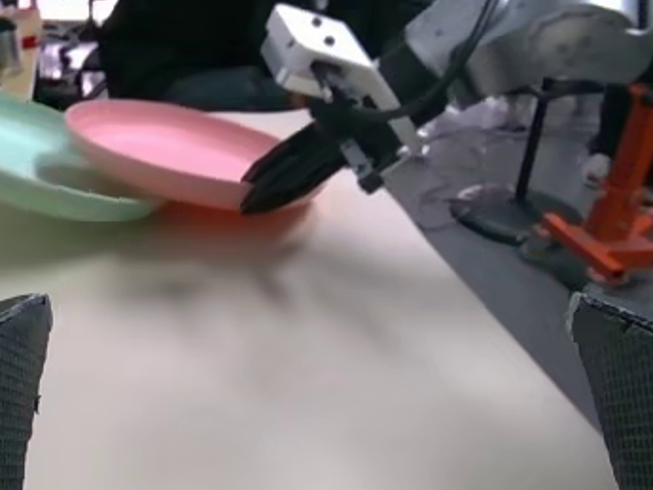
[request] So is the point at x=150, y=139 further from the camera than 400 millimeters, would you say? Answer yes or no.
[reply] Yes.
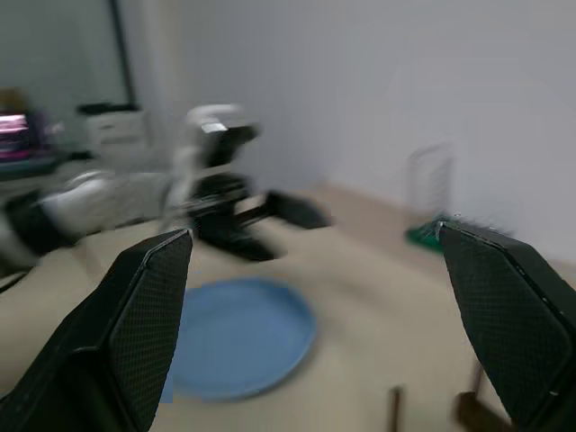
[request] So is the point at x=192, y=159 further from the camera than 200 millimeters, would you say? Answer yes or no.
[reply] Yes.
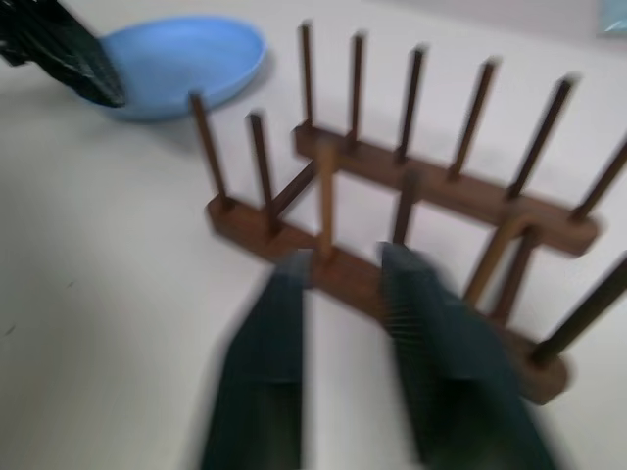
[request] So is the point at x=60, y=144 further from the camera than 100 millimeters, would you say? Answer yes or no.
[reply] Yes.
